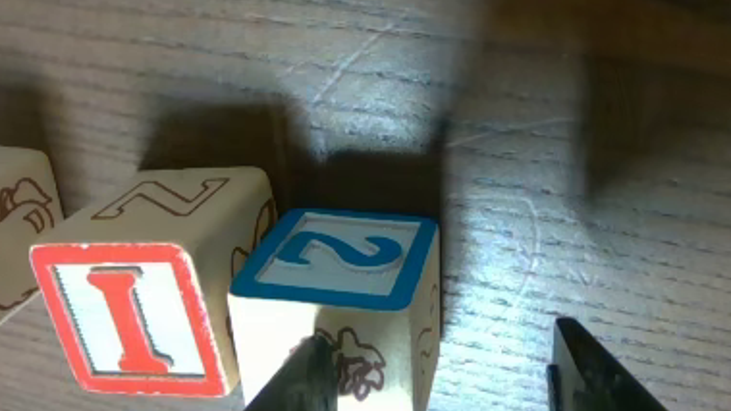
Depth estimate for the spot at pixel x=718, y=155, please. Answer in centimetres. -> Roughly 9.8 centimetres
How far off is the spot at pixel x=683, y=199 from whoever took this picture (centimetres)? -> Roughly 10.3 centimetres
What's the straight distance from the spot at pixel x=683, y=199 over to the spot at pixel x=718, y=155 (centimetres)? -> Roughly 1.0 centimetres
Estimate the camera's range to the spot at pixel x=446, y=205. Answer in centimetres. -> Roughly 11.6 centimetres
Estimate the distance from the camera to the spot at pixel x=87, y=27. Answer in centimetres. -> Roughly 12.0 centimetres
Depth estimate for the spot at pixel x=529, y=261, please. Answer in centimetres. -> Roughly 11.7 centimetres
